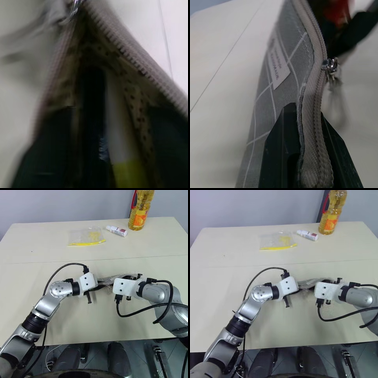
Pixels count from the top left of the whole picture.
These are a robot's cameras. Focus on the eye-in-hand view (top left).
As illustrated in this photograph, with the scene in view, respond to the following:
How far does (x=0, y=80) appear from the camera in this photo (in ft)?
0.379

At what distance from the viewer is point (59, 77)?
0.294 feet

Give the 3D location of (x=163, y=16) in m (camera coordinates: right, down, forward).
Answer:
(0.095, -0.106, 0.267)

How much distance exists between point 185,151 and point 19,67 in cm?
10.4

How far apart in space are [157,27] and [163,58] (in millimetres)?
40

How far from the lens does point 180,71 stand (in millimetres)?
292

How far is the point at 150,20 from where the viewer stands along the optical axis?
0.244 metres

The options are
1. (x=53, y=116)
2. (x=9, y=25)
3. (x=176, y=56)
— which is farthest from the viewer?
(x=176, y=56)

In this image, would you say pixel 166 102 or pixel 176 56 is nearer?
pixel 166 102

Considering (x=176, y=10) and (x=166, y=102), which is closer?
(x=166, y=102)

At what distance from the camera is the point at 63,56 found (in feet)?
0.289

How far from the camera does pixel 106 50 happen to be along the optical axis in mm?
93

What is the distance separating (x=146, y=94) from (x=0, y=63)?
86 millimetres

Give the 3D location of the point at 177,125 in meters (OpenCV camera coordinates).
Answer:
(0.030, 0.011, 0.071)

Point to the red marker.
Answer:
(92, 163)

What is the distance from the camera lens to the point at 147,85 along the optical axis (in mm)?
88

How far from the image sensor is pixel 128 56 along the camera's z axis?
8.7cm
